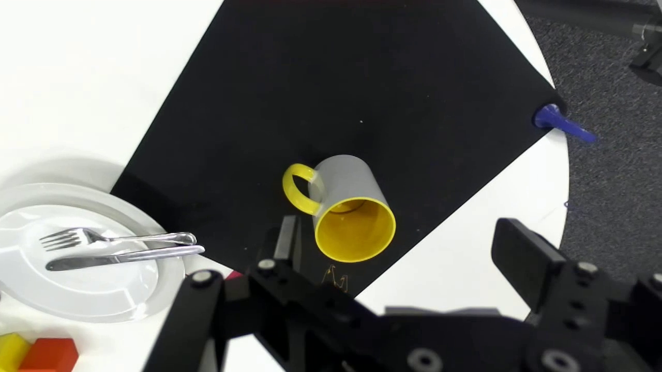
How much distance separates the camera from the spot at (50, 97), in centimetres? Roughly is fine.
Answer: approx. 35 centimetres
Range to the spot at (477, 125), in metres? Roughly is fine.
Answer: approx. 0.41 metres
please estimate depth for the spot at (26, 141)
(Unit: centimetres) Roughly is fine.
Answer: approx. 37 centimetres
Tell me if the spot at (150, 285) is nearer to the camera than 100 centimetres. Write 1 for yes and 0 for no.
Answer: 1
